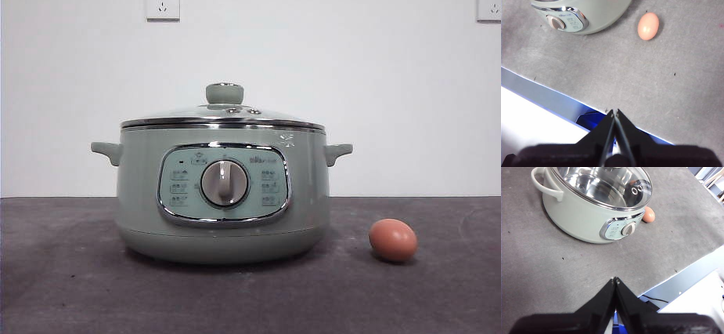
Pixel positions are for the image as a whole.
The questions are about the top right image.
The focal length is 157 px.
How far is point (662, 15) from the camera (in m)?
0.36
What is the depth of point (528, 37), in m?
0.46
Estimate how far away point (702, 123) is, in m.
0.29
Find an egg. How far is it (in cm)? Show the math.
Location: (648, 26)
Opposite edges: (645, 40), (650, 12)
Apparent size = sqrt((650 - 645)^2 + (40 - 12)^2) = 28 px
Physical size: about 5.8 cm
Distance = focal length * physical size / apparent size = 157 * 5.8 / 28 = 32.5 cm
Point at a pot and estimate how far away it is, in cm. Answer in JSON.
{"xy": [585, 15], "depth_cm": 31.1}
